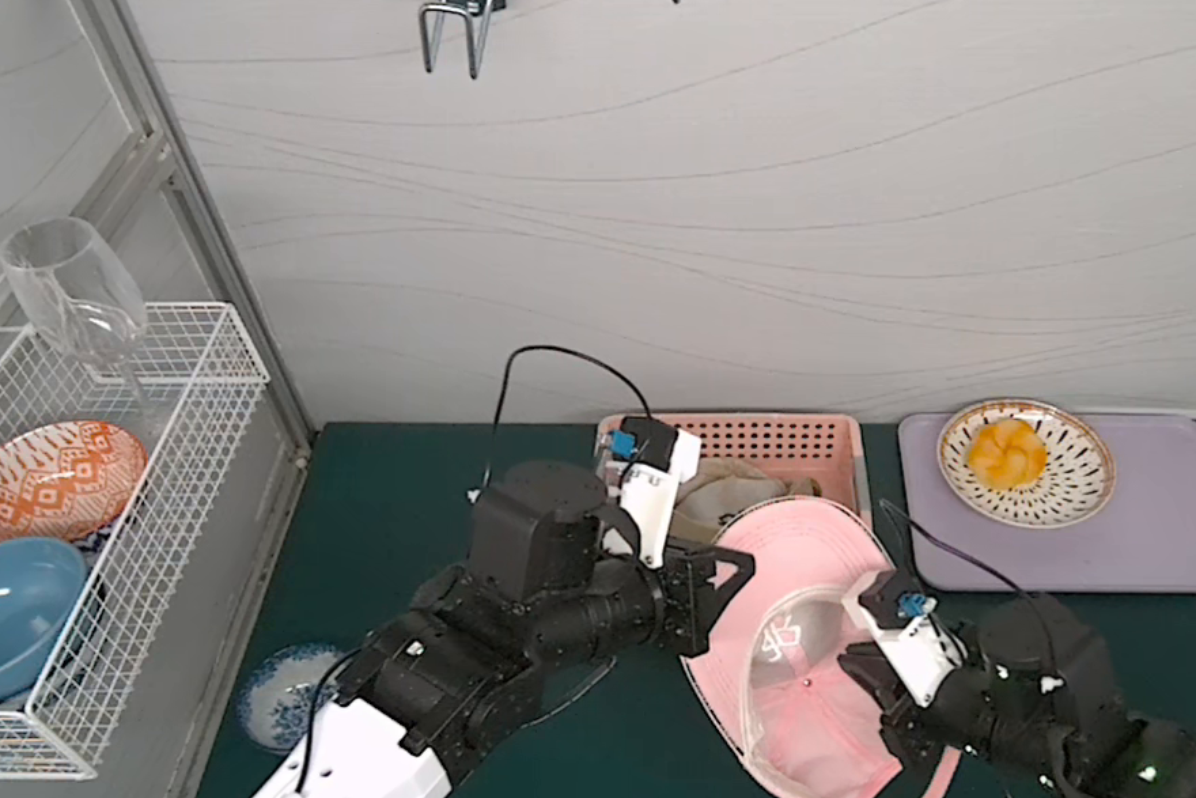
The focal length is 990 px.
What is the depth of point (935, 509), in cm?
114.4
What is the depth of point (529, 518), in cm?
51.0
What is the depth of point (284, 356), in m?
1.16
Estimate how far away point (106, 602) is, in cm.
61.5
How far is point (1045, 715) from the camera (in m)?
0.59
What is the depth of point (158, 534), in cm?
66.7
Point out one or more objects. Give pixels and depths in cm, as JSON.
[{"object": "orange patterned bowl", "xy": [91, 469], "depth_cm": 73.2}, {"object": "yellow bread roll", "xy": [1007, 453], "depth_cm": 116.6}, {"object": "white speckled plate", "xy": [1075, 486], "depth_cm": 116.4}, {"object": "clear drinking glass", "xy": [106, 317], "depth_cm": 69.8}]
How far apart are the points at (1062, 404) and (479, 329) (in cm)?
70.4
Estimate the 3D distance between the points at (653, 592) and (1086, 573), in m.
0.65
